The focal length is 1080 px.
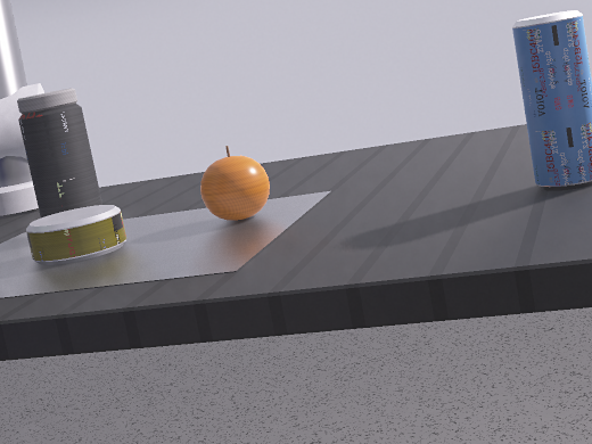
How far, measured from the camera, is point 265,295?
693 mm

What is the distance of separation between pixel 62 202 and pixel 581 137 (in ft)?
1.631

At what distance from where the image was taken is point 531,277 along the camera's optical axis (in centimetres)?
64.3

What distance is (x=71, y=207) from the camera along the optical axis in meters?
1.047

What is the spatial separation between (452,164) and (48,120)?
39.7 centimetres

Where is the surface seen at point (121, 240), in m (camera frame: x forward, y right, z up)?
(0.943, -0.154, -0.017)

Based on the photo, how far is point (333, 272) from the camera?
0.715 m

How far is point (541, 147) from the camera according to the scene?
2.762 feet

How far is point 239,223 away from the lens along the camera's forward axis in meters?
0.957

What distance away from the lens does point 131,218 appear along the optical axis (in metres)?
1.112

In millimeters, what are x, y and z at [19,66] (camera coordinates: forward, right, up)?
(1327, -344, 193)

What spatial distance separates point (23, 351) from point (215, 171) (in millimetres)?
271

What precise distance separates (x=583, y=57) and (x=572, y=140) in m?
0.064

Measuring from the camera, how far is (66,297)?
2.590 ft

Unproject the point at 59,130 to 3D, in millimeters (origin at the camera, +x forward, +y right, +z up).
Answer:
(1035, -229, 89)

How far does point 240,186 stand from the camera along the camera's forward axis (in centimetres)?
94.5
